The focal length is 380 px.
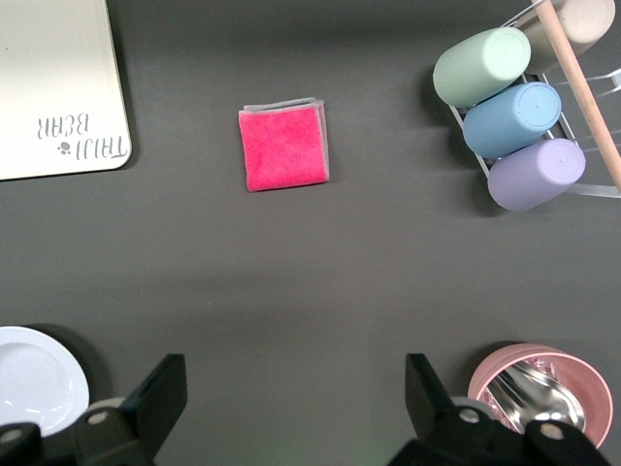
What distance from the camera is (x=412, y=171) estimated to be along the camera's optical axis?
55.6cm

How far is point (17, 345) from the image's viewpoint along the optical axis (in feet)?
2.007

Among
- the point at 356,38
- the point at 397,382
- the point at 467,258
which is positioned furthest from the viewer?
the point at 397,382

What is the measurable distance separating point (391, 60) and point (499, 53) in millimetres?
171

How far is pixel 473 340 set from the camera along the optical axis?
60.5 centimetres

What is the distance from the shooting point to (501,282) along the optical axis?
585 millimetres

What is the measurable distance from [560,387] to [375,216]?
0.380 metres

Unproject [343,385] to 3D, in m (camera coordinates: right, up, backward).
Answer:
(0.049, -0.255, -0.628)

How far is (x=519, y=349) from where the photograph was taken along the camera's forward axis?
57.2 cm

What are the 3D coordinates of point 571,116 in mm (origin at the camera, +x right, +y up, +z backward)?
(365, 167, -525)

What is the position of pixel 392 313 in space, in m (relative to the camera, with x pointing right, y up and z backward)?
(0.126, -0.126, -0.600)

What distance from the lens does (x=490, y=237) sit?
1.874 ft

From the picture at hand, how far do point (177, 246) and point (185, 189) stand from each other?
91mm

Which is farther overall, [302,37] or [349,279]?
[349,279]

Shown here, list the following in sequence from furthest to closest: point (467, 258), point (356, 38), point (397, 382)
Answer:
point (397, 382) → point (467, 258) → point (356, 38)

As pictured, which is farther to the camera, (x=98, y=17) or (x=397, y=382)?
(x=397, y=382)

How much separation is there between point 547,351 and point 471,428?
54.4 cm

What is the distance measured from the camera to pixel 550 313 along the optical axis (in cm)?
59.2

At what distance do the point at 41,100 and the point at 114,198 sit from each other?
0.576 ft

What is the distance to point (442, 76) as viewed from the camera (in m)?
0.456

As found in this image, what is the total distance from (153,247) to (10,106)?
29.4cm

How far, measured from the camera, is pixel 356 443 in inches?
25.52
